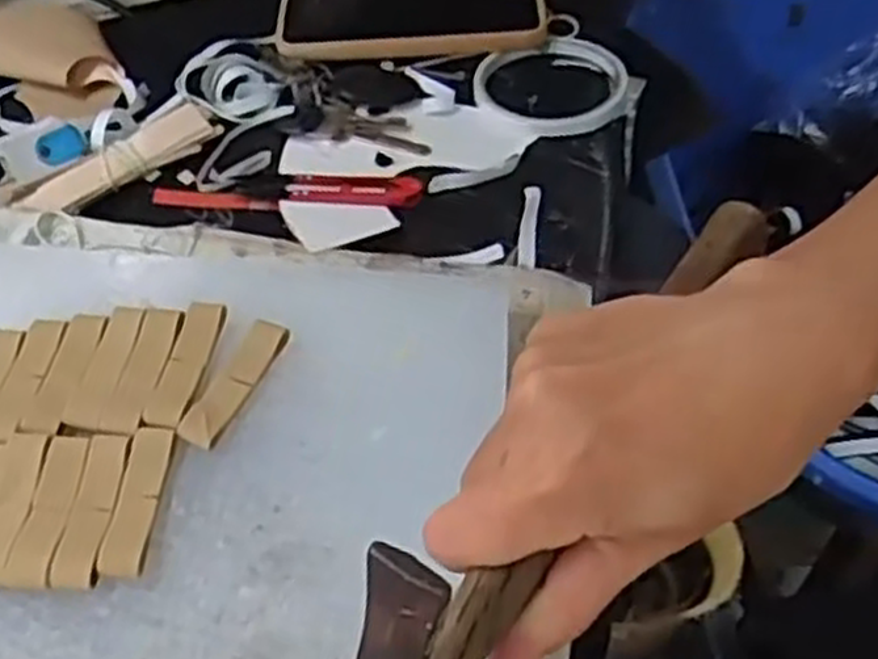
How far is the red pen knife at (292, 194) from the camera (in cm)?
53.6
